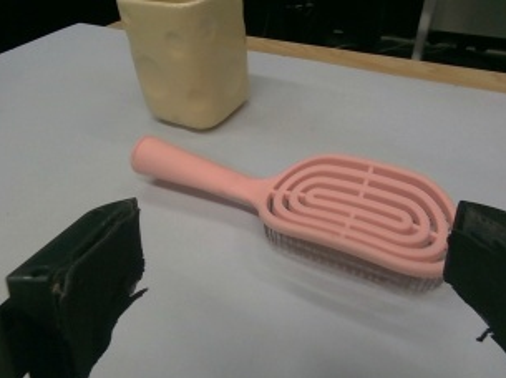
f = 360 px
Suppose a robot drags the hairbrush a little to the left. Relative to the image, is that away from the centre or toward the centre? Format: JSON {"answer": "toward the centre"}
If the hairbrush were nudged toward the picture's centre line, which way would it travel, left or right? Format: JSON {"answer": "left"}
